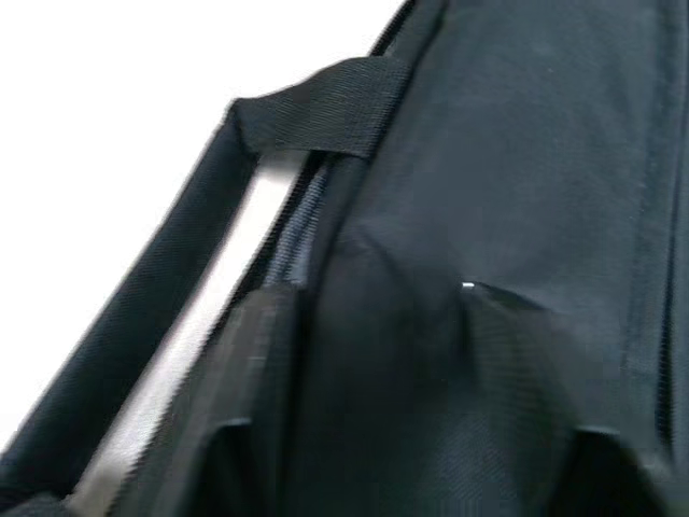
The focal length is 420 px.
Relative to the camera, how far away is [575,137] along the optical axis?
0.394 feet

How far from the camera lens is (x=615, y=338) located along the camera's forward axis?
0.105 m

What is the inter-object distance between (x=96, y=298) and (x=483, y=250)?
0.099 metres

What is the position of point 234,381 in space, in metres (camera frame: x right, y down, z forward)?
(-0.016, 0.019, 0.063)

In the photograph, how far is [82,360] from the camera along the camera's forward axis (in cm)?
9.3

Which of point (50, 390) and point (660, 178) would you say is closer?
point (50, 390)

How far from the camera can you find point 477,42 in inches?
4.90

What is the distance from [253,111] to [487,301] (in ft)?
0.250

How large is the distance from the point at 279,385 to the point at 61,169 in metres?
0.091

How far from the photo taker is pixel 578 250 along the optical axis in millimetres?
110

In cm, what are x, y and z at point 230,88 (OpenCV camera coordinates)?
(-3.6, -5.4, 13.4)

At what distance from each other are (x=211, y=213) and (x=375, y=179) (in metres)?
0.043

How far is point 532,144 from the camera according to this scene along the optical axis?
0.116 metres

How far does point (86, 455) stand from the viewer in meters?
0.091

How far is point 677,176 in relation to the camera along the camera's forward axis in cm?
12.1

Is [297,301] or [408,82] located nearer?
[297,301]

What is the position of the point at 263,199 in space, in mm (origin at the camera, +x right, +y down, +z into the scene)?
(-22, -16, 115)

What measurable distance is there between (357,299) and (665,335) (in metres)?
0.081

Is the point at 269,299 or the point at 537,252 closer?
the point at 269,299

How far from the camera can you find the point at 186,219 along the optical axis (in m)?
0.107

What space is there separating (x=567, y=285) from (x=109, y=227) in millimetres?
121
